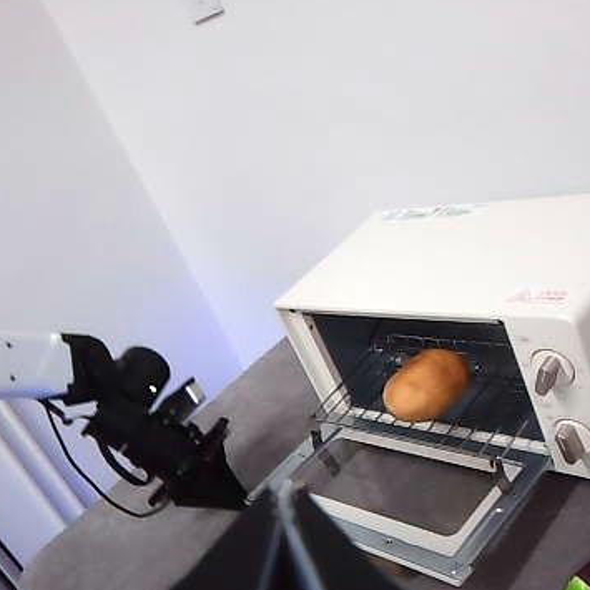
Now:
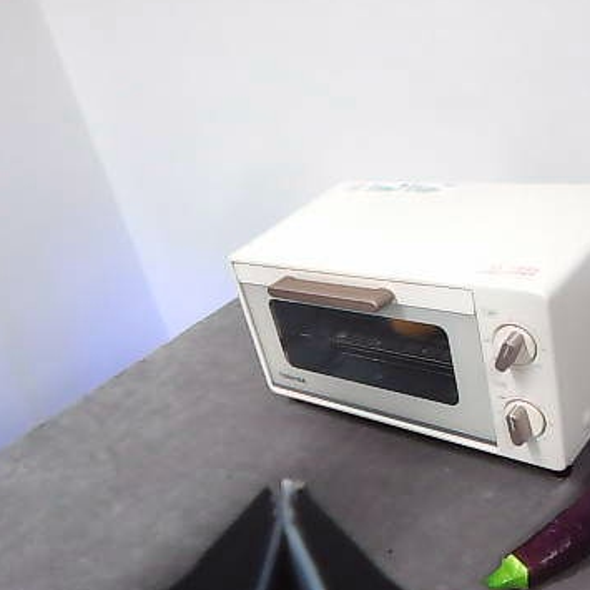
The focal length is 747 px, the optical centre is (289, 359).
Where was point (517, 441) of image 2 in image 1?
[570, 459]
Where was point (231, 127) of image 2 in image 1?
[271, 164]
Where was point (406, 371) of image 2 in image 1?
[453, 401]
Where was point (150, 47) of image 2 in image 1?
[186, 99]
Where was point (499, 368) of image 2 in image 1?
[539, 392]
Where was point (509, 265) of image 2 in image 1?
[538, 290]
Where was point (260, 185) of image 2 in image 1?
[306, 215]
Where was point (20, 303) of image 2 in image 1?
hidden
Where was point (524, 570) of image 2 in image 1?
out of view
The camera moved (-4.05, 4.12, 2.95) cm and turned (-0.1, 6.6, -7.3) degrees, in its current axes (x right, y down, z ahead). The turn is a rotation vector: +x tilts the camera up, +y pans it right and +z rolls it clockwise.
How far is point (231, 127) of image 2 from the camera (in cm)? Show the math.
Same point in image 1: (271, 164)
Lens distortion: small
Corrected for the turn = (271, 164) rotated by (0.1, -6.6, 7.3) degrees = (210, 155)
Parallax in y = 155 - 127 = 28 px
Pixels from centre = 155 - 359 = -204 px
Depth = (focal length × move down - pixels from centre × move ahead) / parallax = (747 × 4.12 - (-204) × 2.95) / 28 = (3077.64 - (-601.8)) / 28 = 3679.44 / 28 = 131.4 cm
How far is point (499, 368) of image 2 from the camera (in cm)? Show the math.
Same point in image 1: (539, 392)
Lens distortion: small
Corrected for the turn = (539, 392) rotated by (0.1, -6.6, 7.3) degrees = (441, 415)
Parallax in x = 441 - 499 = -58 px
Pixels from centre = 441 - 289 = 152 px
Depth = (focal length × move right - pixels from centre × move ahead) / parallax = (747 × (-4.05) - 152 × 2.95) / (-58) = (-3025.35 - 448.4) / (-58) = -3473.75 / (-58) = 59.9 cm
